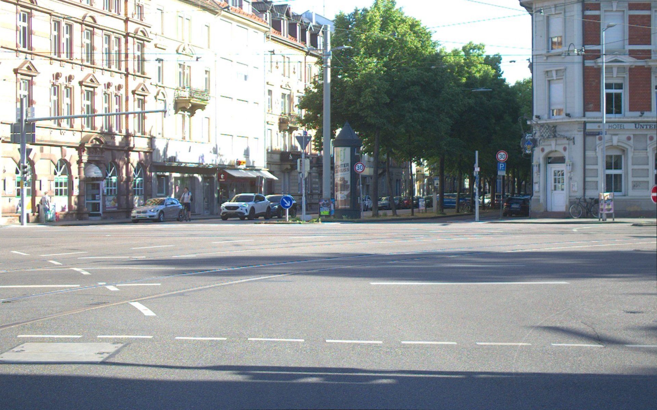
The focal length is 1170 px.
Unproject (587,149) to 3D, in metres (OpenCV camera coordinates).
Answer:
(12.84, -2.49, 57.57)

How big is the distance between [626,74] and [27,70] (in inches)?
1197

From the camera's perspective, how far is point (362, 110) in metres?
68.5

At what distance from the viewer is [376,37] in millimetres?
68030

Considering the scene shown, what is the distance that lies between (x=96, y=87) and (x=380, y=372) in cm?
6133

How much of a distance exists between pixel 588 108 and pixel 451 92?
43.5ft

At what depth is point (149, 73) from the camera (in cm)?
7449

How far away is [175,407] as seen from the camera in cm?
796

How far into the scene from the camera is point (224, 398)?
8.10 meters

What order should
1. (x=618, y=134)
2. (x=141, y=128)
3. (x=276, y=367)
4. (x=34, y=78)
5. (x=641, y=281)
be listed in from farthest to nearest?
(x=141, y=128) > (x=34, y=78) > (x=618, y=134) > (x=641, y=281) > (x=276, y=367)

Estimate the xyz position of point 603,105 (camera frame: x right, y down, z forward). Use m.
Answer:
(13.58, -4.68, 57.55)

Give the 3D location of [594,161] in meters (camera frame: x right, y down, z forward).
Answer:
(13.15, -1.92, 57.54)

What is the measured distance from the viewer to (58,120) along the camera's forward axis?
6396 cm

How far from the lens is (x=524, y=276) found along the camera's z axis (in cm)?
1852

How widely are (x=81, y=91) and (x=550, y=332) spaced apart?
5809 centimetres

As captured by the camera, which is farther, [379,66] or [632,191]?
[379,66]

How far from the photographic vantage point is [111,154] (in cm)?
6949

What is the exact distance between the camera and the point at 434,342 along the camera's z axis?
436 inches

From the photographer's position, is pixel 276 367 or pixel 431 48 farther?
pixel 431 48

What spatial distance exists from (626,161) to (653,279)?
135ft

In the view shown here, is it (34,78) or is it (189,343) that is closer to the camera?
(189,343)

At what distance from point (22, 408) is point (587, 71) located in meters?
52.6

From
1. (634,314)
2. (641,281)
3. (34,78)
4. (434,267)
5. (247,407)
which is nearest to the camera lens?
(247,407)
